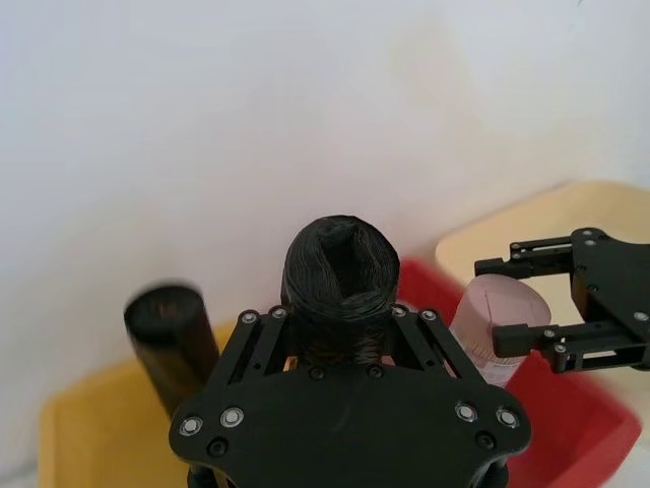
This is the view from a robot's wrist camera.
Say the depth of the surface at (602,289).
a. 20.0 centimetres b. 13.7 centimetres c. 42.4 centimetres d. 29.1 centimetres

a

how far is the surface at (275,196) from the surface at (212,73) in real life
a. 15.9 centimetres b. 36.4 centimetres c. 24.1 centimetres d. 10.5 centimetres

d

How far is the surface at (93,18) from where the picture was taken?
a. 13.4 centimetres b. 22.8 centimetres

b

